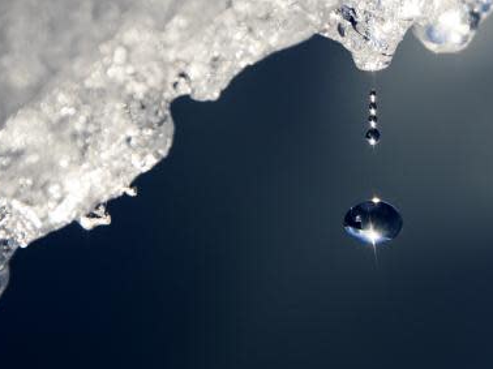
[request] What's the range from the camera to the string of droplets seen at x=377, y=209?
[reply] 136mm
